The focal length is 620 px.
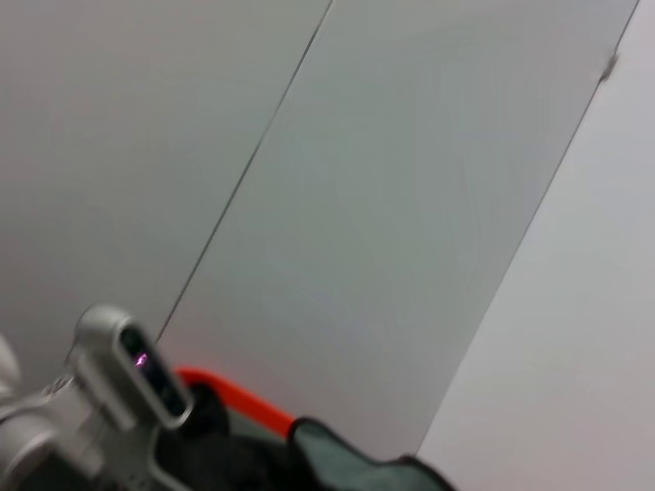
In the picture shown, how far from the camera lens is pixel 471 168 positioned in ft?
2.893

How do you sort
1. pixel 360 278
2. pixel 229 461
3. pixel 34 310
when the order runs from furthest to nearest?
pixel 360 278, pixel 34 310, pixel 229 461

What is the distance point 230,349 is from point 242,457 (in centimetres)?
19.3

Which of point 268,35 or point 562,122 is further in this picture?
point 562,122

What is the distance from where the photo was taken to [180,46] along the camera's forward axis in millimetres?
723

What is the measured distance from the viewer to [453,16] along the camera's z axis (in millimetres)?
847

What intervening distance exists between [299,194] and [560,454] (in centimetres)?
42.6

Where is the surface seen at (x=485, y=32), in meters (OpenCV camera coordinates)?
(0.210, -0.299, 0.869)

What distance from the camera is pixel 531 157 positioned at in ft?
3.033

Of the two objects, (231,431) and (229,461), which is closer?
(229,461)

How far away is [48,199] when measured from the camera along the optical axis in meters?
0.687

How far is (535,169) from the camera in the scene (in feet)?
3.050

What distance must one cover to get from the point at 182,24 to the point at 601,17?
61.6 cm

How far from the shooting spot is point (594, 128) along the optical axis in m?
0.899

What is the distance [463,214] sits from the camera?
34.59 inches

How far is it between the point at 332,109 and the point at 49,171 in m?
0.339

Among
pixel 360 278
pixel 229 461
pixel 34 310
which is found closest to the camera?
pixel 229 461

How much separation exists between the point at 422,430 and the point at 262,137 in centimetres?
47.0

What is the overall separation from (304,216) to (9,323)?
0.355 metres

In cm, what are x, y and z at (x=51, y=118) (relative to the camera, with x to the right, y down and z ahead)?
(-30.8, -14.1, 68.3)

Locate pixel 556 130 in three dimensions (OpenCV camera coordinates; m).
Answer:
(0.331, -0.175, 0.933)

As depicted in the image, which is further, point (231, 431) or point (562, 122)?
point (562, 122)

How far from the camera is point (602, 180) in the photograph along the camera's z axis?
83.6 centimetres
